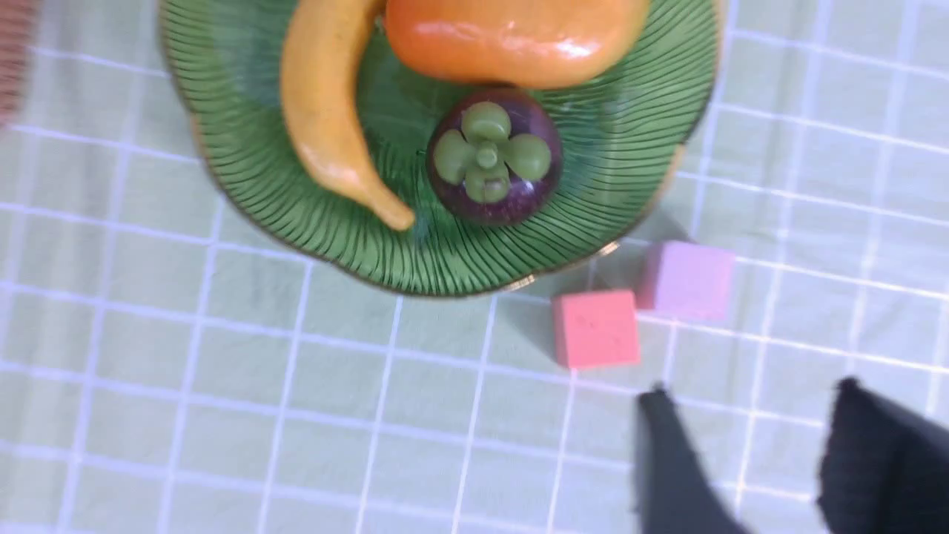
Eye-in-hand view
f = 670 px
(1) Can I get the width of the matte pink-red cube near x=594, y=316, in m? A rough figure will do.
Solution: 0.04 m.
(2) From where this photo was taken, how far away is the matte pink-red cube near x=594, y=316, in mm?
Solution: 313 mm.
